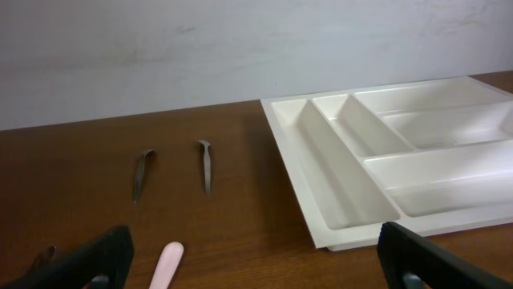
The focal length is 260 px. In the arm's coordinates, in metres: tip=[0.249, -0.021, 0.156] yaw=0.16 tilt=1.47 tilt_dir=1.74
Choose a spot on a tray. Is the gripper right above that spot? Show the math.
Tray: pixel (401, 177)
Spot straight below the gripper: below the image
Offset right in the image: about 0.182 m
Offset up in the image: about 0.205 m
Image right, in the arm's axes = (cos(yaw), sin(yaw)) = (cos(0.16), sin(0.16)) = (0.987, 0.159)
Image up, in the arm's axes = (-sin(yaw), cos(yaw)) = (-0.159, 0.987)
Move = offset right * image right + offset up * image up = 0.182 * (0.987, 0.159) + 0.205 * (-0.159, 0.987) = (0.147, 0.231) m
New position = tip + move = (0.249, -0.021) + (0.147, 0.231) = (0.396, 0.210) m
Distance to move = sqrt(0.147^2 + 0.231^2) = 0.274 m
Lined up (within 0.02 m)? 0.274 >= 0.02, so no
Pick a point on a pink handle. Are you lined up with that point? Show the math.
Pink handle: pixel (171, 254)
Spot straight below the gripper: below the image
Offset right in the image: about -0.100 m
Offset up in the image: about 0.108 m
Image right, in the arm's axes = (cos(yaw), sin(yaw)) = (cos(0.16), sin(0.16)) = (0.987, 0.159)
Image up, in the arm's axes = (-sin(yaw), cos(yaw)) = (-0.159, 0.987)
Move = offset right * image right + offset up * image up = -0.100 * (0.987, 0.159) + 0.108 * (-0.159, 0.987) = (-0.116, 0.091) m
New position = tip + move = (0.249, -0.021) + (-0.116, 0.091) = (0.133, 0.070) m
Distance to move = sqrt((-0.116)^2 + 0.091^2) = 0.147 m
Lined up (within 0.02 m)? 0.147 >= 0.02, so no
